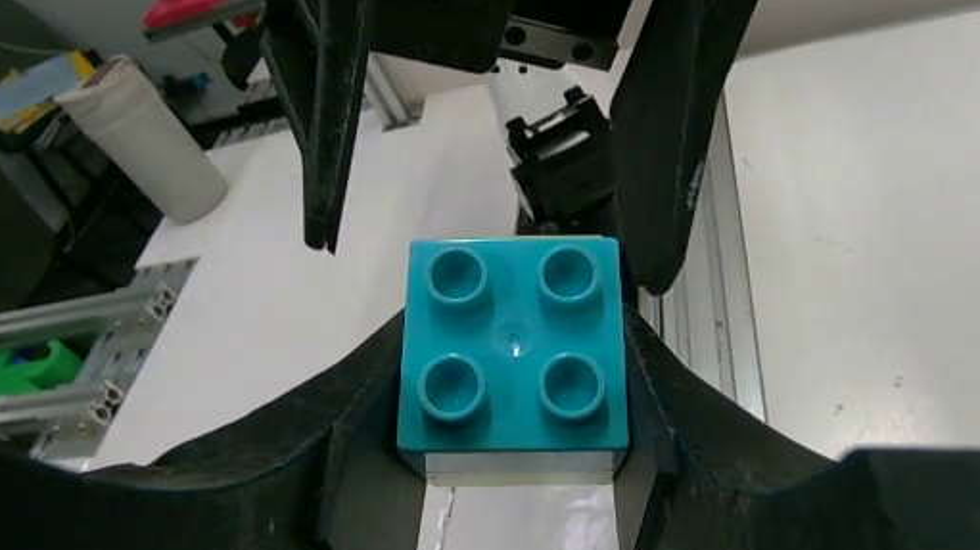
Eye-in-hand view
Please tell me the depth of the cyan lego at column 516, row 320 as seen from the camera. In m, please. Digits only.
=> 0.108
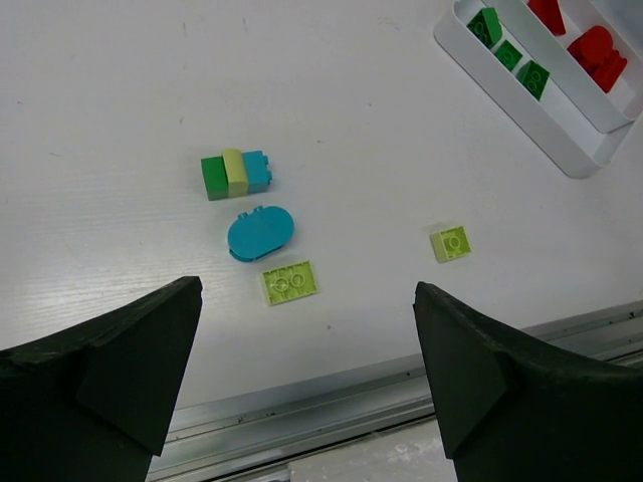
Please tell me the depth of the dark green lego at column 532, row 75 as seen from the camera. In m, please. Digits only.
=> 0.486
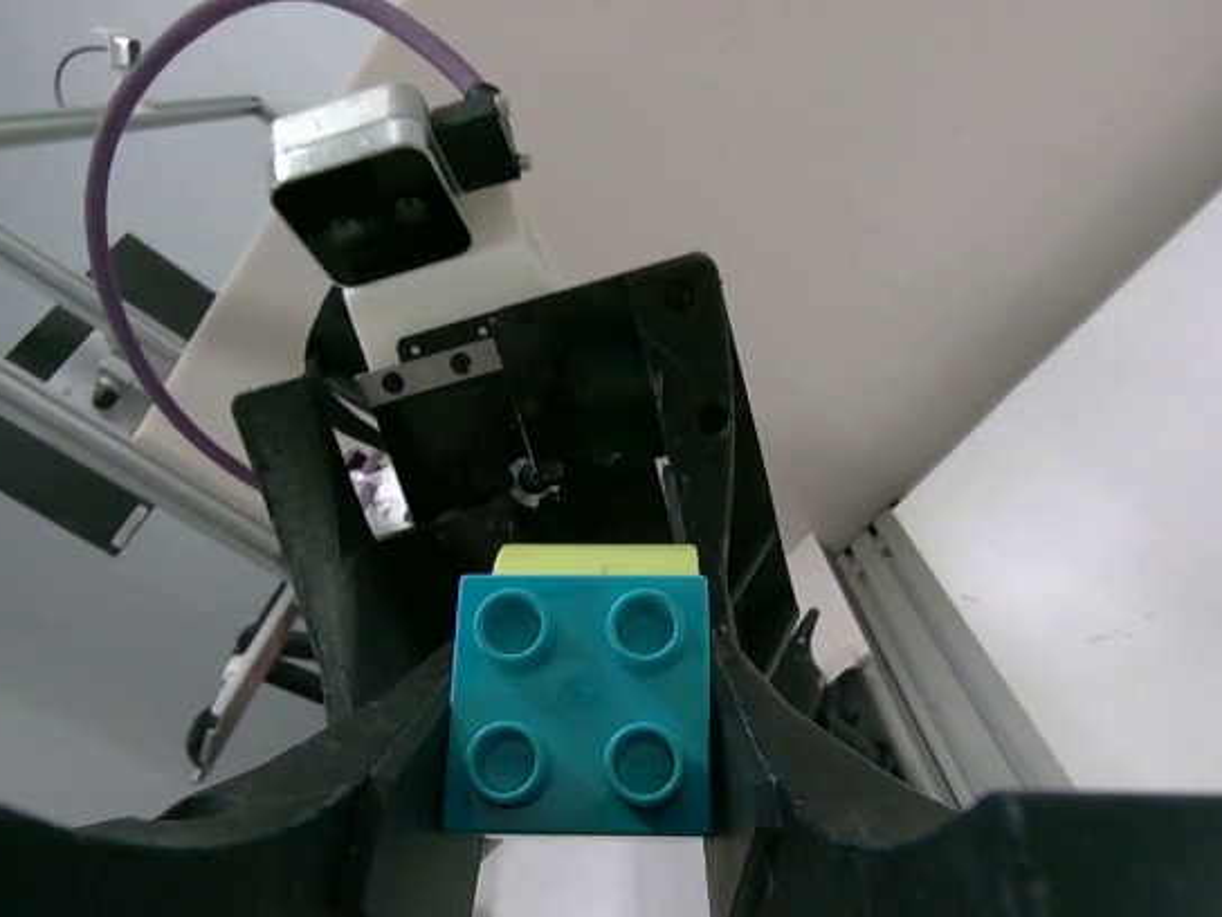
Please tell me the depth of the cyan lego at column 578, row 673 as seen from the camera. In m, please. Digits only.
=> 0.108
